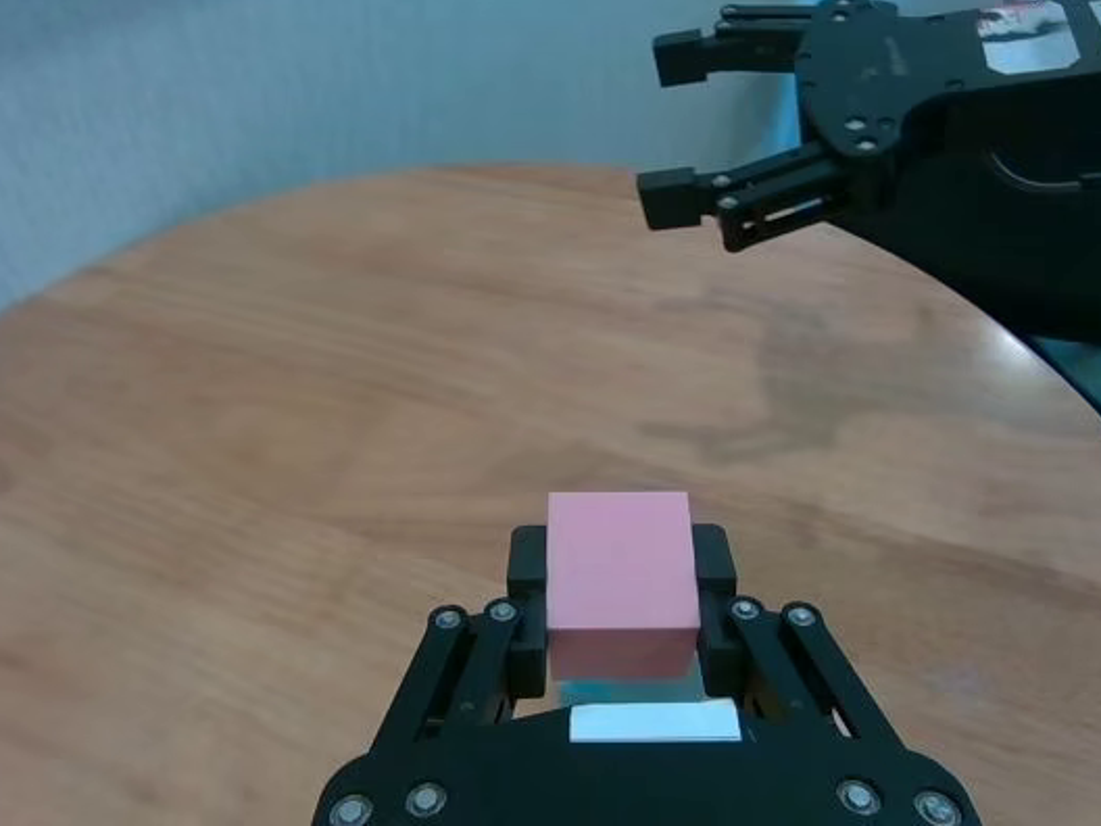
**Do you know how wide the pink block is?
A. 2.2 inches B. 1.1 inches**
B

